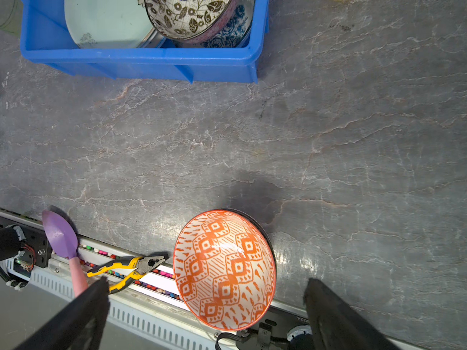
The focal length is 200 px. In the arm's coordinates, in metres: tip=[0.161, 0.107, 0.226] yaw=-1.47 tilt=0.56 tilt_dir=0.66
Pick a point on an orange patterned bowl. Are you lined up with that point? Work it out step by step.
Orange patterned bowl: pixel (225, 266)
Where the gripper would land: (245, 222)
Gap right in the picture ~ -0.029 m
Gap up in the picture ~ -0.061 m
Picture right, in the arm's axes = (cos(yaw), sin(yaw)) = (cos(-1.47), sin(-1.47)) = (0.101, -0.995)
Picture up, in the arm's axes = (-sin(yaw), cos(yaw)) = (0.995, 0.101)
Move = gap right * picture right + gap up * picture up = -0.029 * (0.101, -0.995) + (-0.061) * (0.995, 0.101) = (-0.064, 0.023) m
Goal = tip + move = (0.161, 0.107) + (-0.064, 0.023) = (0.097, 0.130) m
Length of the move = sqrt((-0.064)**2 + 0.023**2) = 0.068 m
Lined up (within 0.02 m)? 0.068 >= 0.02, so no
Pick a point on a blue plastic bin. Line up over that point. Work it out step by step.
Blue plastic bin: pixel (43, 24)
Where the gripper would land: (245, 222)
Gap right in the picture ~ -0.318 m
Gap up in the picture ~ 0.276 m
Picture right, in the arm's axes = (cos(yaw), sin(yaw)) = (cos(-1.47), sin(-1.47)) = (0.101, -0.995)
Picture up, in the arm's axes = (-sin(yaw), cos(yaw)) = (0.995, 0.101)
Move = gap right * picture right + gap up * picture up = -0.318 * (0.101, -0.995) + 0.276 * (0.995, 0.101) = (0.243, 0.344) m
Goal = tip + move = (0.161, 0.107) + (0.243, 0.344) = (0.404, 0.451) m
Length of the move = sqrt(0.243**2 + 0.344**2) = 0.421 m
Lined up to begin with (within 0.02 m)? 0.421 >= 0.02, so no
